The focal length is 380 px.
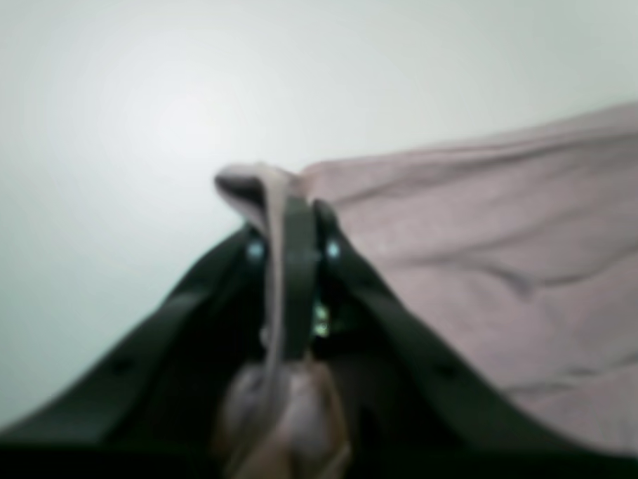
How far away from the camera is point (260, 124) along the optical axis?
12.7 cm

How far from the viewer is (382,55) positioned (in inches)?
5.41

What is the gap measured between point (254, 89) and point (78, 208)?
68 millimetres

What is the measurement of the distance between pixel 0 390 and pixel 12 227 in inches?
1.90

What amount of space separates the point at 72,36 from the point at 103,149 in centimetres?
3.7

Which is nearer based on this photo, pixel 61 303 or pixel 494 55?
pixel 61 303

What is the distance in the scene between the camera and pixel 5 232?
0.104 m

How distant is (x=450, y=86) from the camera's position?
14.3cm

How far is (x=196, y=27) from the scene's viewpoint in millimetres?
124

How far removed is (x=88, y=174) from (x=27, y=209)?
0.067ft

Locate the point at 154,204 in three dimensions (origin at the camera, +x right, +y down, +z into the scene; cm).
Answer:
(-5.2, -1.1, 11.7)

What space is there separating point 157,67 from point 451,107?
0.102 m

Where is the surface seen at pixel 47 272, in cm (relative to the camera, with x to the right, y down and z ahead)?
(-8.1, 1.0, 10.6)

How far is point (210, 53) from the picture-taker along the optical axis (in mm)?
124

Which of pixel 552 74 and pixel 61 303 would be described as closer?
pixel 61 303

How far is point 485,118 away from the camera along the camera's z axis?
0.480ft

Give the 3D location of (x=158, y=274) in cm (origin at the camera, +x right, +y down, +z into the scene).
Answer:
(-5.0, 1.1, 11.5)

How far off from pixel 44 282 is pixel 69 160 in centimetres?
3.8

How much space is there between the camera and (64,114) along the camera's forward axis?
4.37 inches

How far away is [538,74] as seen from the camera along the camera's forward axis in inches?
5.99
